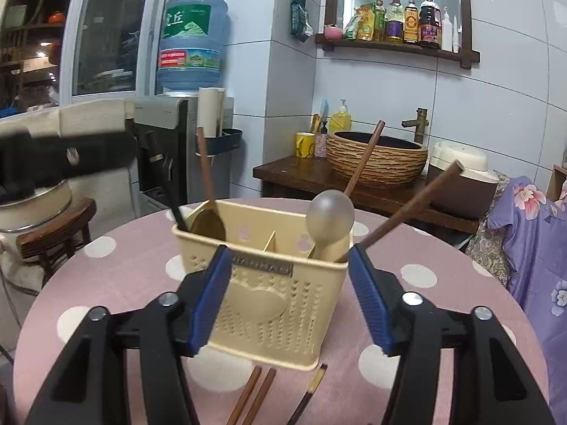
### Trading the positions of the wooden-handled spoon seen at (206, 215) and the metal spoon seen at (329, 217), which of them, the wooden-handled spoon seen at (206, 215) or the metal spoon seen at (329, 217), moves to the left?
the metal spoon

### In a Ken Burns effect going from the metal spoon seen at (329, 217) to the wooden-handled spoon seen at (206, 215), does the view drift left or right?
left

